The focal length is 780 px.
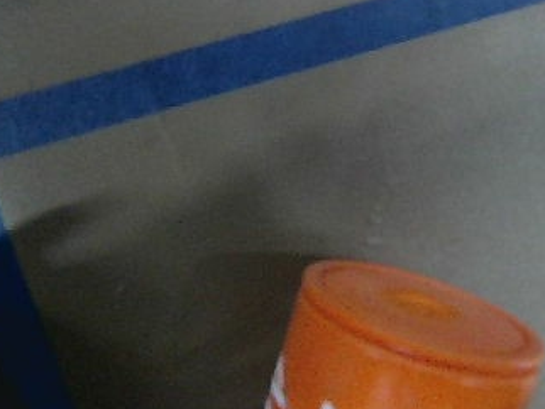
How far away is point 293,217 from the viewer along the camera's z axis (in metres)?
0.164

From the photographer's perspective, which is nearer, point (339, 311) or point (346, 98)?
point (339, 311)

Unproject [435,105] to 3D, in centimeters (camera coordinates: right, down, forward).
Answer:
(3.5, -2.1, 16.4)

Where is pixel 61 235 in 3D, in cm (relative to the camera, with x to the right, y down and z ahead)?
(-4.1, 0.6, 15.6)

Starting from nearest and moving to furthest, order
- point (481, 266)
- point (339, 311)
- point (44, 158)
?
1. point (339, 311)
2. point (44, 158)
3. point (481, 266)

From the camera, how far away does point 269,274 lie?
16.6cm

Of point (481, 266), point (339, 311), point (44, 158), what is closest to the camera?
point (339, 311)

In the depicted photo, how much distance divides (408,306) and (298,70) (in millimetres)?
52

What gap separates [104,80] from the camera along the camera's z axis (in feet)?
0.493

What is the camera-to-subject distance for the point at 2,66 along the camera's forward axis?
5.78 inches

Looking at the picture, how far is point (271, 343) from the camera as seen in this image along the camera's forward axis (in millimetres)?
170

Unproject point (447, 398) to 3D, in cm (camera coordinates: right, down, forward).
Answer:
(2.7, 3.0, 12.1)

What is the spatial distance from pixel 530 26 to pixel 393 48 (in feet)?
0.104

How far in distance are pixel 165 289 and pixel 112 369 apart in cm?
1.9

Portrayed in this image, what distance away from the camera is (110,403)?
0.544ft

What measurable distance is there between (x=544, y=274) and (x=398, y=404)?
73 millimetres

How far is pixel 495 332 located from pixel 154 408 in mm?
72

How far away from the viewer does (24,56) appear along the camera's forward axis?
0.482 ft

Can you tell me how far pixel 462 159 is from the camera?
0.168 meters

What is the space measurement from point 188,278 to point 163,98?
37 mm

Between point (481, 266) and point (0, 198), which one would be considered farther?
point (481, 266)

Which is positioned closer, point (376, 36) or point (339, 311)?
point (339, 311)

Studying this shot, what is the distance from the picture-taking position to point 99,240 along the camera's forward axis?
0.158m
